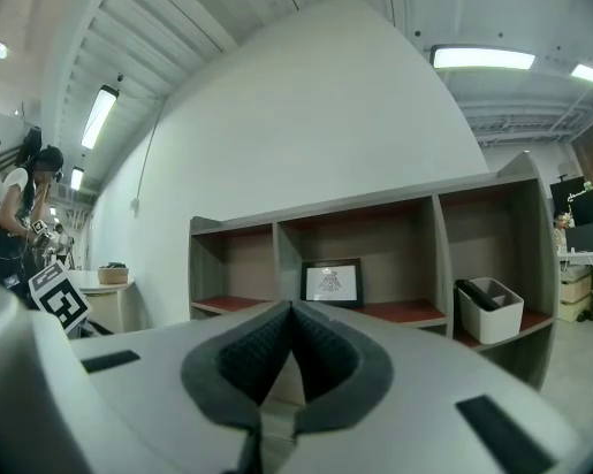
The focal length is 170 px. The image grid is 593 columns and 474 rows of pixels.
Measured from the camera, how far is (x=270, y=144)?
0.559 metres

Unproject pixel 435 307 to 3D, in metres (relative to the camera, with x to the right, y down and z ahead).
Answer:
(0.260, 0.139, 0.269)

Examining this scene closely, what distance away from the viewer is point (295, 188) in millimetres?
503

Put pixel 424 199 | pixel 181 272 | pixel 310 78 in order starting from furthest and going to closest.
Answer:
pixel 181 272
pixel 310 78
pixel 424 199

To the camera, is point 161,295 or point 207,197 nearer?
point 207,197

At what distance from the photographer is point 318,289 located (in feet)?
1.370

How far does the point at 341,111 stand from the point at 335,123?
0.054 m

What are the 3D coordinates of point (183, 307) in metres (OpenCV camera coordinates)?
(-0.500, 0.328, 0.677)

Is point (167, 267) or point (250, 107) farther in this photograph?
point (167, 267)

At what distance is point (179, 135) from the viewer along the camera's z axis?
87.7 centimetres

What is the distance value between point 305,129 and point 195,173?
1.872 feet

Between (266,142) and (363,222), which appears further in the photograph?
(266,142)

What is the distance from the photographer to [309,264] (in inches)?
17.56

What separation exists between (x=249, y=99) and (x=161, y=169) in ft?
2.466

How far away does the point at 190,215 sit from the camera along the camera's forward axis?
2.310ft

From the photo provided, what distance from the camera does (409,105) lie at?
379 millimetres

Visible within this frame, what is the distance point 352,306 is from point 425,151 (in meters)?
0.434

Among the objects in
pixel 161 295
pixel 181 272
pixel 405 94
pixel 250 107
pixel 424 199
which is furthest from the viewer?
pixel 161 295

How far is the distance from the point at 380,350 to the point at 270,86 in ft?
2.967

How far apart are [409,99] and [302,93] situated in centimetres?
38.2

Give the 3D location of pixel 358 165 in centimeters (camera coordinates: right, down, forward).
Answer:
(17.2, -19.4, 43.4)

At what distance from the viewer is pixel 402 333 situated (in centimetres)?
6.8

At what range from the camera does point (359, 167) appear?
1.417 ft
